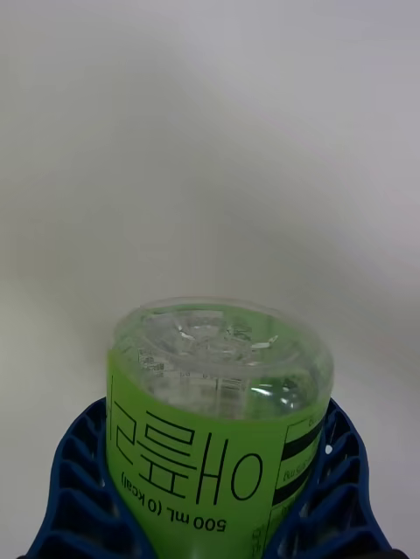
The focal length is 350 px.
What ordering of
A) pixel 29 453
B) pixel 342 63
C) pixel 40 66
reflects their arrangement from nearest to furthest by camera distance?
pixel 342 63 → pixel 40 66 → pixel 29 453

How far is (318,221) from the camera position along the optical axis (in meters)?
0.172

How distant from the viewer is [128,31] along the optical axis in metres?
0.170

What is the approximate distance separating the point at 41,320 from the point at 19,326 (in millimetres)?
16

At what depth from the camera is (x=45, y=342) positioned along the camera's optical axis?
0.212 metres

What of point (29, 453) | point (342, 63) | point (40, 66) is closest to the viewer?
point (342, 63)

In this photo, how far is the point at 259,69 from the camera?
0.164 m

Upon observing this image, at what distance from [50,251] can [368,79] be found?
0.187m

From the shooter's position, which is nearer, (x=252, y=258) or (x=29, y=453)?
(x=252, y=258)

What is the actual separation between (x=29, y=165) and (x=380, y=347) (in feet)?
0.706

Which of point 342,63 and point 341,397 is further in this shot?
point 341,397

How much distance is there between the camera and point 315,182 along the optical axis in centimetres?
16.9

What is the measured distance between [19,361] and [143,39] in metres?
0.198

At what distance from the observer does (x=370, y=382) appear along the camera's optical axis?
0.600 feet

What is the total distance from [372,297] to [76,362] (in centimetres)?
17.3

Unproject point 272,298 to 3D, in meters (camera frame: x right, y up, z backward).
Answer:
(0.035, -0.009, -0.183)

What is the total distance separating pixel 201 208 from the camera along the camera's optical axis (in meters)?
0.181

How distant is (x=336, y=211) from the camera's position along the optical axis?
17.0cm

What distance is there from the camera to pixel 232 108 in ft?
0.555

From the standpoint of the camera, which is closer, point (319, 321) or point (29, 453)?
point (319, 321)

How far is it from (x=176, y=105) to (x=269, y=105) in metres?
0.047

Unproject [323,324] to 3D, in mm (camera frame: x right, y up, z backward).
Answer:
(62, -22, -182)

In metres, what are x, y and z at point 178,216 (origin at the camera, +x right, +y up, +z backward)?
(-0.015, 0.035, -0.183)
